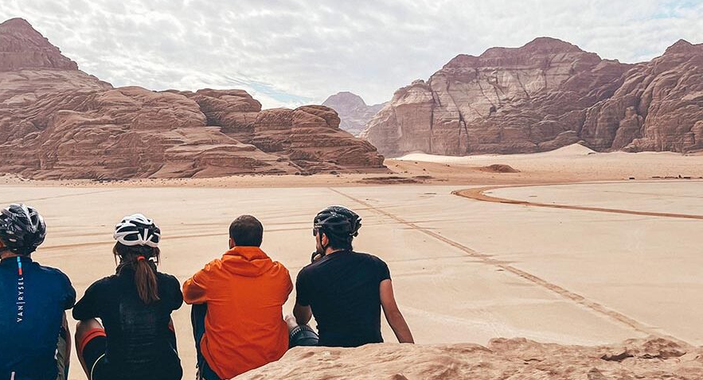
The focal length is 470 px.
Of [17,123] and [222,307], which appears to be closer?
[222,307]

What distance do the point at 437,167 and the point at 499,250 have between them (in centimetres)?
5198

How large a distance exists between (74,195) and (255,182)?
14.5 meters

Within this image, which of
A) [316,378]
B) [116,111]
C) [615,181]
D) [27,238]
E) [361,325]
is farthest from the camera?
[116,111]

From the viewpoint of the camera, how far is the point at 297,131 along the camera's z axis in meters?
54.5

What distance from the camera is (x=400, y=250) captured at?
8480 mm

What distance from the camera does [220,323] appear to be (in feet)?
9.10

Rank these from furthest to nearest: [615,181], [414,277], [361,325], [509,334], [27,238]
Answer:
[615,181], [414,277], [509,334], [361,325], [27,238]

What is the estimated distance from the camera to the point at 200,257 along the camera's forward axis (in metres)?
7.71

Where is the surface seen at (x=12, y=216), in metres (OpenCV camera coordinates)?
(-1.85, 0.15, 2.45)

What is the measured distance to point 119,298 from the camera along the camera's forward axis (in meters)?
2.59

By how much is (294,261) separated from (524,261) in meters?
3.57

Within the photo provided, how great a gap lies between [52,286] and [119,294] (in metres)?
0.34

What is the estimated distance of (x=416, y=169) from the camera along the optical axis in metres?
56.5

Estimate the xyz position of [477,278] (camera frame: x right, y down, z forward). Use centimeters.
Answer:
(166, 118, 641)

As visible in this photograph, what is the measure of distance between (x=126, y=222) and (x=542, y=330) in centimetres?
381

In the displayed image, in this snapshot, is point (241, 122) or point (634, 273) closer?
point (634, 273)

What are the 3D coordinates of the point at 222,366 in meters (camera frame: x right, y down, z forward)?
(-0.76, 1.03, 2.73)

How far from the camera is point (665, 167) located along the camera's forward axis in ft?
188

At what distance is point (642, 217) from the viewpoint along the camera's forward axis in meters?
12.7

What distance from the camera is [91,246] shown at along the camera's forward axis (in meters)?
8.47

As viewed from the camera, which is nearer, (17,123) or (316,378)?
(316,378)

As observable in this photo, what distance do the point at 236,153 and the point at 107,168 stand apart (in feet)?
50.0
